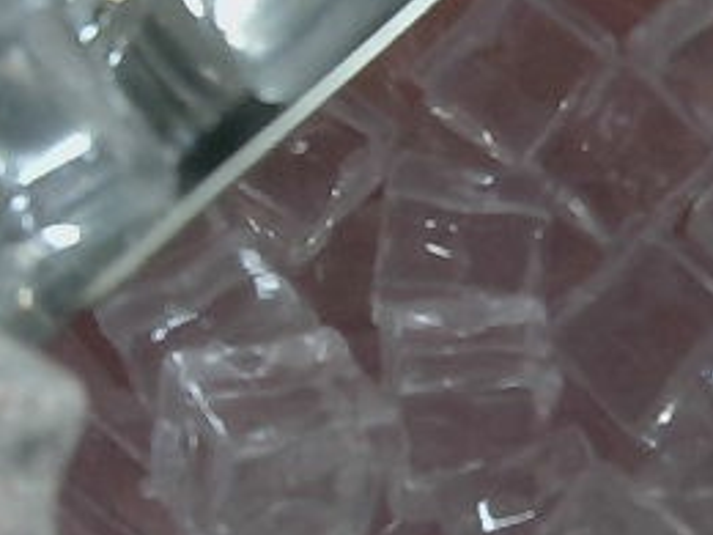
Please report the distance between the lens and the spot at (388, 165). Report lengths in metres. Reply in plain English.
The camera sees the spot at (388, 165) at a depth of 0.205m.
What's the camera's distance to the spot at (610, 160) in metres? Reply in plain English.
The spot at (610, 160) sits 0.202m from the camera.
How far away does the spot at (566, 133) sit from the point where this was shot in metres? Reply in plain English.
The z-distance from the camera to the spot at (566, 133) is 0.204m.
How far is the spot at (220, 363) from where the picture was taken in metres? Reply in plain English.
The photo places the spot at (220, 363) at a depth of 0.190m.
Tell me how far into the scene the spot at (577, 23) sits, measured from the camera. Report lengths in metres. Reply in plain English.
The distance from the camera to the spot at (577, 23) is 0.207m.
